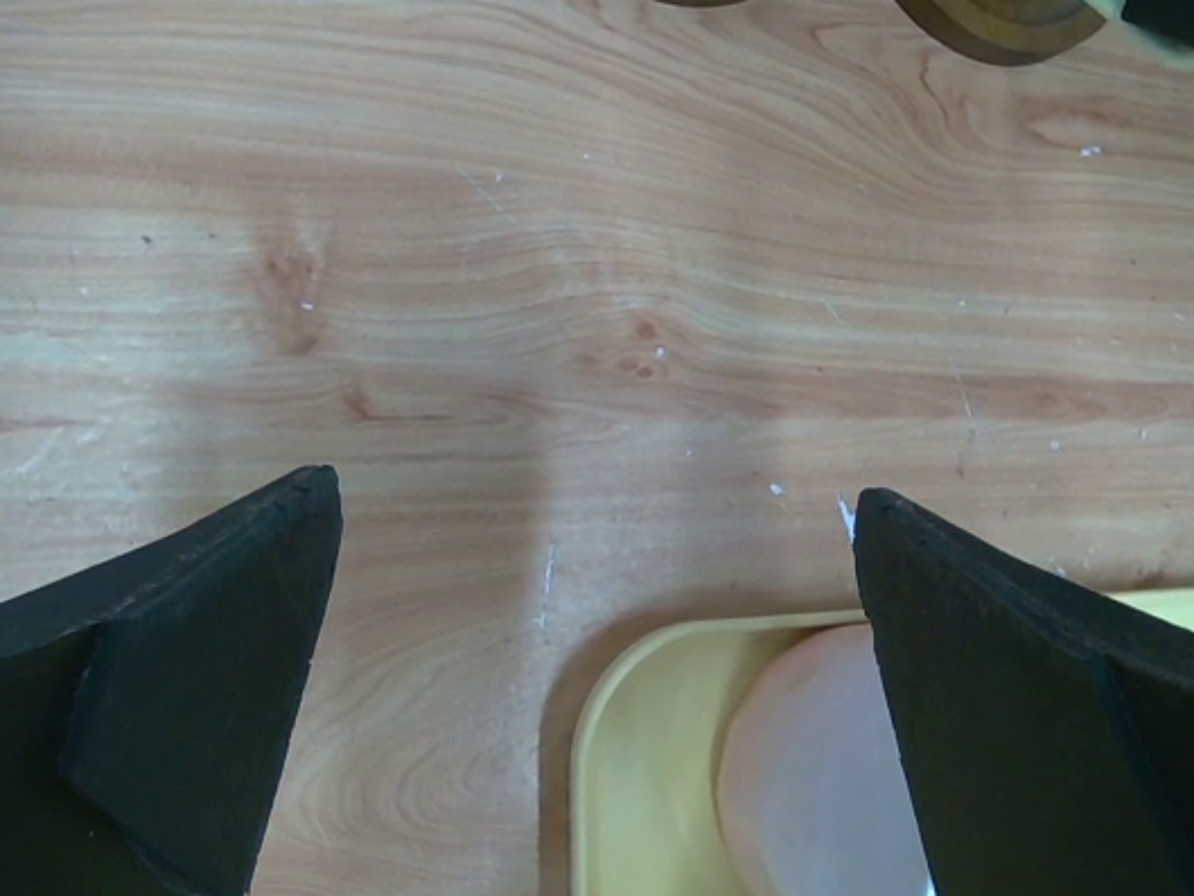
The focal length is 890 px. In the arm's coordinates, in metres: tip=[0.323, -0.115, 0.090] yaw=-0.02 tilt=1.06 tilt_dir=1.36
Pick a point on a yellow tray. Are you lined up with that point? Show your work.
Yellow tray: pixel (646, 851)
Where the gripper would land if lowered vertically: (498, 509)
Error right in the picture ≈ 0.043 m
Error up in the picture ≈ -0.086 m
Picture right, in the arm's axes = (cos(yaw), sin(yaw)) = (cos(-0.02), sin(-0.02)) = (1.000, -0.020)
Picture up, in the arm's axes = (-sin(yaw), cos(yaw)) = (0.020, 1.000)
Move = error right * picture right + error up * picture up = 0.043 * (1.000, -0.020) + (-0.086) * (0.020, 1.000) = (0.041, -0.087) m
Goal = tip + move = (0.323, -0.115) + (0.041, -0.087) = (0.364, -0.202) m
Distance to move = sqrt(0.041^2 + (-0.087)^2) = 0.096 m
Lined up (within 0.02 m)? 0.096 >= 0.02, so no
